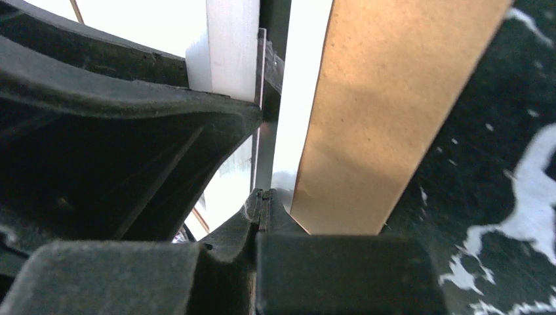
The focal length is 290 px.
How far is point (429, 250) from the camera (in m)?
0.09
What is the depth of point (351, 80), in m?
0.09
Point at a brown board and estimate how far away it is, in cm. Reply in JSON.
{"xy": [406, 45], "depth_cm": 6.9}
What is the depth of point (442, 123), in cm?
7.1
